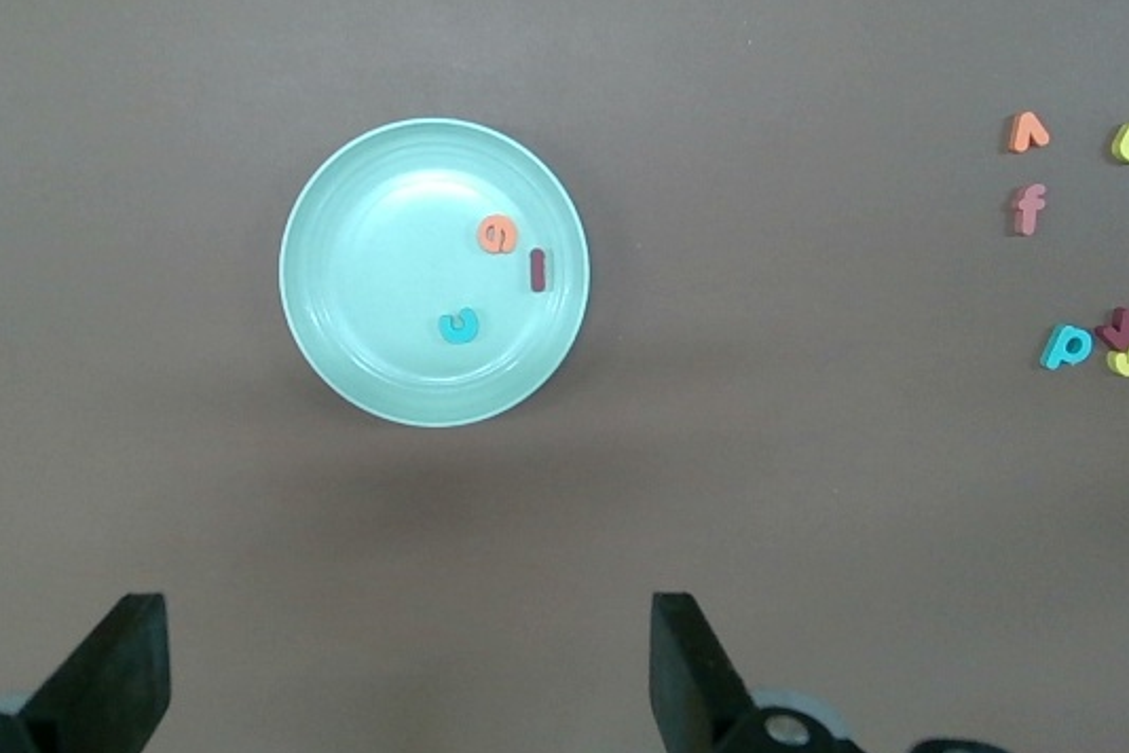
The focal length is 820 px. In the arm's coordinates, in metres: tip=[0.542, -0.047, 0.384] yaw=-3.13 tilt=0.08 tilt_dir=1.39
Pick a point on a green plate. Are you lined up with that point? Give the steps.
Green plate: at (417, 307)
Spot straight below the gripper: (456, 299)
Offset right in the picture ≈ -0.026 m
Offset up in the picture ≈ -0.005 m
Picture right, in the arm's axes = (cos(yaw), sin(yaw)) = (cos(-3.13), sin(-3.13)) = (-1.000, -0.012)
Picture up, in the arm's axes = (-sin(yaw), cos(yaw)) = (0.012, -1.000)
Move = offset right · picture right + offset up · picture up = -0.026 · (-1.000, -0.012) + (-0.005) · (0.012, -1.000) = (0.026, 0.005) m
Goal = tip + move = (0.542, -0.047) + (0.026, 0.005) = (0.568, -0.042) m
Length of the move = √(0.026² + 0.005²) = 0.026 m
Lined up (within 0.02 m)? 0.026 ≥ 0.02, so no
